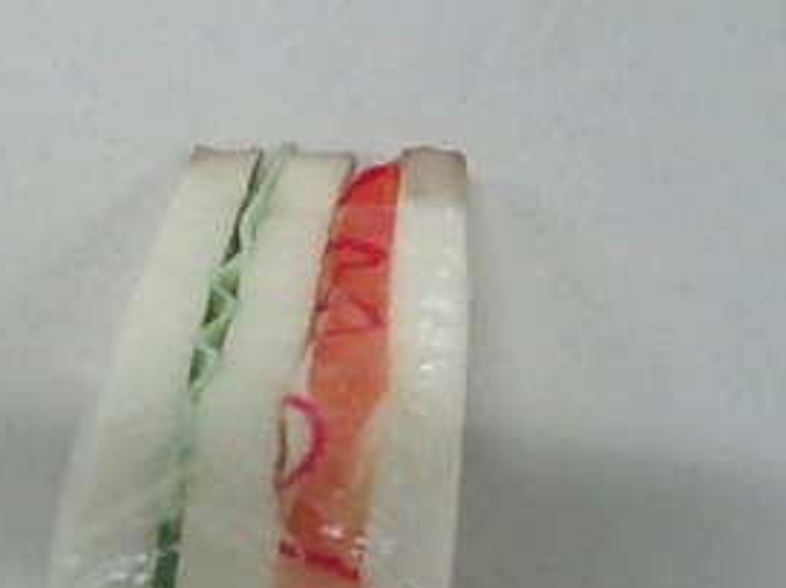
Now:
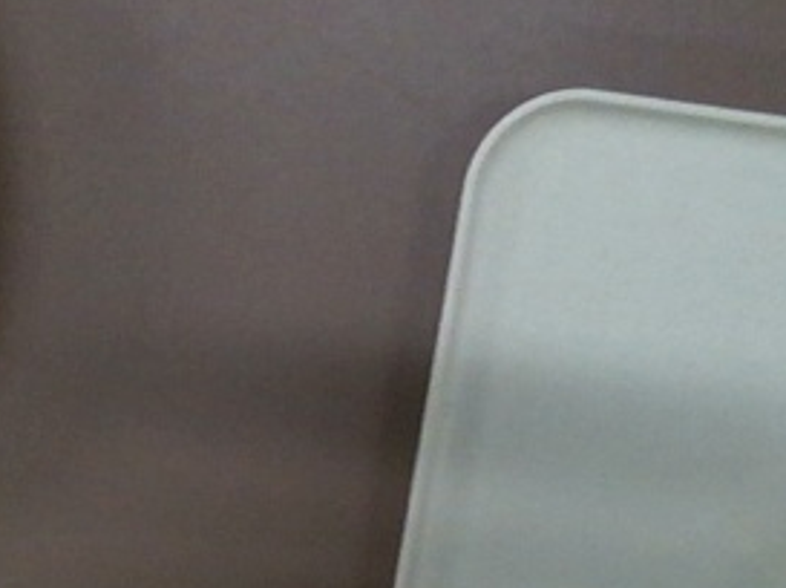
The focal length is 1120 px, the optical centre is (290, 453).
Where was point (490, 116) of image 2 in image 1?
out of view
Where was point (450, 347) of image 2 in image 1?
out of view
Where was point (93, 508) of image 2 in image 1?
out of view
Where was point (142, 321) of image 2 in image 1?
out of view
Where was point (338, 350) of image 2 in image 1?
out of view
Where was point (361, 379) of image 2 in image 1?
out of view
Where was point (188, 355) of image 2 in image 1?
out of view
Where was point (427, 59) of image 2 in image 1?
out of view
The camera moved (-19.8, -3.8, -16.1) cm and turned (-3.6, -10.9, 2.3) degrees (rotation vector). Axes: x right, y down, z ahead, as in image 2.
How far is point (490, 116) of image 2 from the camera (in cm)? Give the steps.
Same point in image 1: out of view, so can't triangulate
Estimated depth ≈ 34.9 cm
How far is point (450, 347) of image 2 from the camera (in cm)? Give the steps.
Same point in image 1: out of view, so can't triangulate
Estimated depth ≈ 36.7 cm
